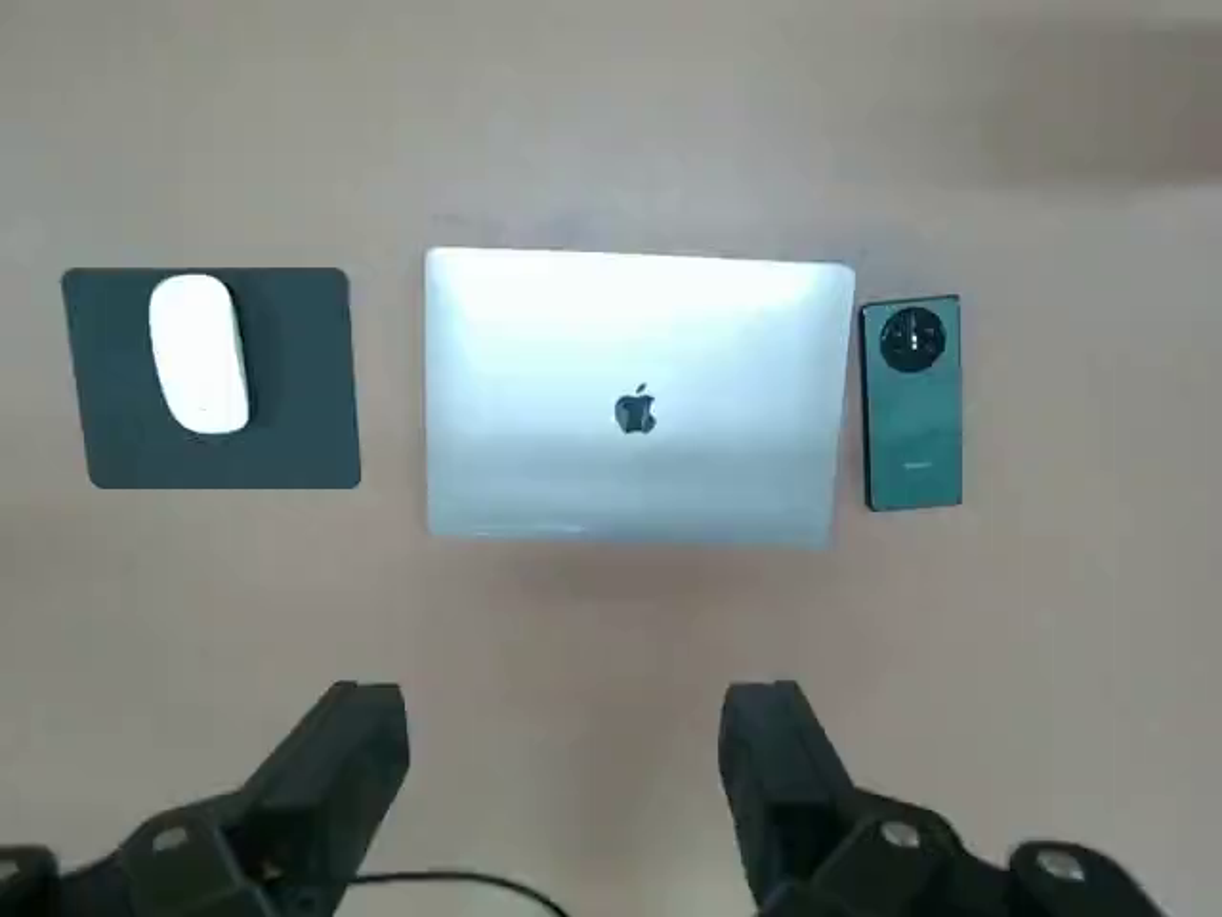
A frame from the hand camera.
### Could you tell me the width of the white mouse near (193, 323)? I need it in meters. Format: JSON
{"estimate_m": 0.060}

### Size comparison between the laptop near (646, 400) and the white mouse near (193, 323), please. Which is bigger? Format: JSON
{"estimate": "laptop"}

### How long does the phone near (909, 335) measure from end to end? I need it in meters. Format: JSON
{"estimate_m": 0.154}

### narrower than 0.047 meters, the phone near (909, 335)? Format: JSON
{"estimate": false}

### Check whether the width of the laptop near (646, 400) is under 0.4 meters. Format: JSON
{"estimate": true}

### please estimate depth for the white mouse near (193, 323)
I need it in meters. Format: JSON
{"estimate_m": 0.515}

